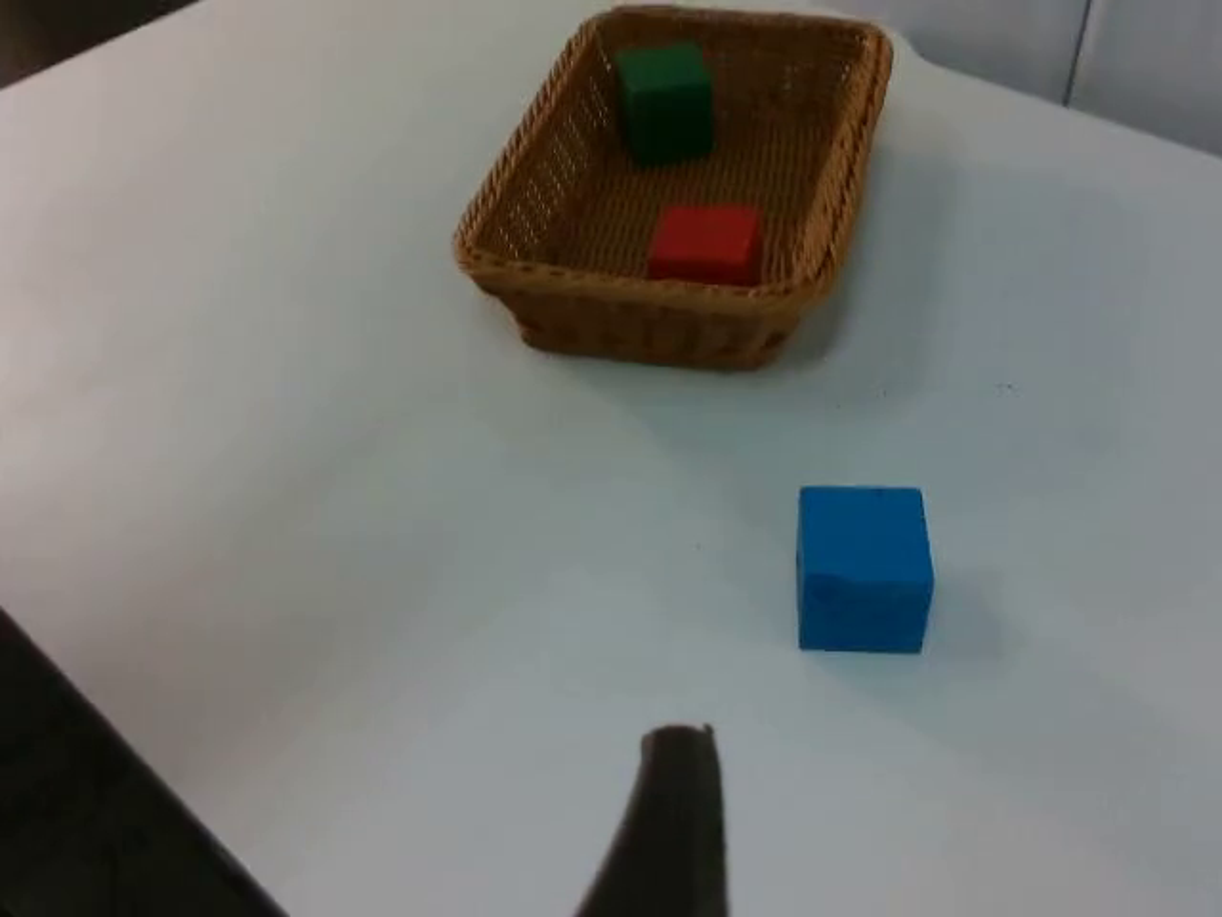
<question>If the blue cube at [863, 539] gets picked up only if it is not farther from the camera than the green cube at [663, 81], does the blue cube at [863, 539] get picked up?</question>
<answer>Yes</answer>
<question>If this image were displayed mirrored, would the blue cube at [863, 539] show up on the right or left half?</question>
<answer>Left</answer>
<question>If the camera focused exactly on the blue cube at [863, 539], would the green cube at [663, 81] be blurred because it lies behind the focus or in front of the focus?</question>
<answer>Behind the focus</answer>
